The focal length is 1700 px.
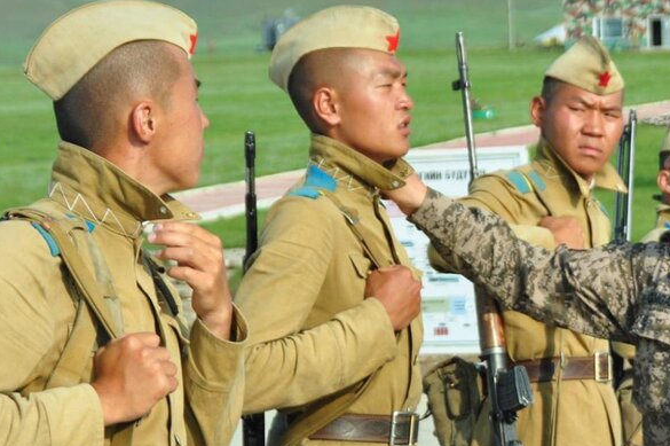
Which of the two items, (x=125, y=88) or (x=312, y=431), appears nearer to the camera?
(x=125, y=88)

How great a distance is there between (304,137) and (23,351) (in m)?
32.9

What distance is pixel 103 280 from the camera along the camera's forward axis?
340 cm

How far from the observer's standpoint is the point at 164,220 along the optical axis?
3.55 metres

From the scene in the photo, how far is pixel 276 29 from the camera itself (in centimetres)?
3417

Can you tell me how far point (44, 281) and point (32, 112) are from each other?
49715 millimetres

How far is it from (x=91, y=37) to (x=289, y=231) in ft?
4.42

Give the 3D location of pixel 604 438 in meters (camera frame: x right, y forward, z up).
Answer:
(0.95, 5.96, -0.76)

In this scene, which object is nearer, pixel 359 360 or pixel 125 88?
pixel 125 88

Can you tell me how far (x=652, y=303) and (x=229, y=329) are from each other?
3.93ft

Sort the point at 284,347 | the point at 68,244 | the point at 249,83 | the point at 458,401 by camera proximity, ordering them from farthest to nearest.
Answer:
the point at 249,83 > the point at 458,401 > the point at 284,347 > the point at 68,244

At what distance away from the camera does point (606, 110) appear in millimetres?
6386

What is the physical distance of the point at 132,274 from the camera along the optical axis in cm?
355

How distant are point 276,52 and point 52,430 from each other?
2.36 metres

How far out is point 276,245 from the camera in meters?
4.76

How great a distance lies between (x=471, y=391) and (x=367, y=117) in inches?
50.3

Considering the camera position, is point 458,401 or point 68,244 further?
point 458,401

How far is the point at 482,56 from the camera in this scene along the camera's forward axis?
64.9 m

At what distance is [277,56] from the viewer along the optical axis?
17.3ft

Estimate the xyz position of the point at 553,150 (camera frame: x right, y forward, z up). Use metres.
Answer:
(0.83, 6.44, 0.27)

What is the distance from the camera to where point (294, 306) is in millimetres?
4678

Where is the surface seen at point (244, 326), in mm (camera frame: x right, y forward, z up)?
(-196, 3683, -223)

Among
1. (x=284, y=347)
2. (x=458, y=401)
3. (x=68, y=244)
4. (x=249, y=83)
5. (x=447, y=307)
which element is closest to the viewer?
(x=68, y=244)
